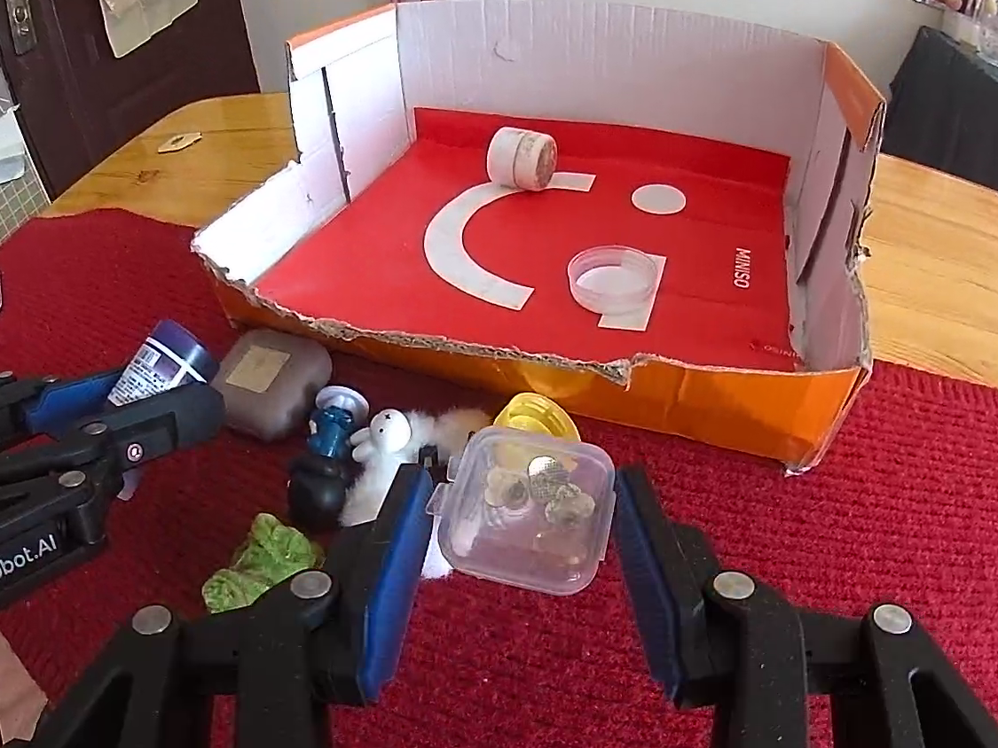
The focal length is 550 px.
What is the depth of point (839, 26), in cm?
92.4
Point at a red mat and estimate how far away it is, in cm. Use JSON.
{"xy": [877, 573], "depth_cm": 14.7}
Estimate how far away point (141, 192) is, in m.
0.394
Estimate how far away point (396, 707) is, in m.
0.132
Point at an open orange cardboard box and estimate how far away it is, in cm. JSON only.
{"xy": [700, 396], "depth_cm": 15.7}
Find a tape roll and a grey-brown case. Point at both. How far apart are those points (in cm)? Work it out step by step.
Tape roll: at (522, 159), depth ≈ 29.9 cm
Grey-brown case: at (270, 383), depth ≈ 20.0 cm
Difference across the image ≈ 15.6 cm
Depth difference = 29.9 − 20.0 = 9.9 cm
Straight-line distance = √(difference across the image² + depth difference²) = √(15.6² + 9.9²) = 18.5 cm
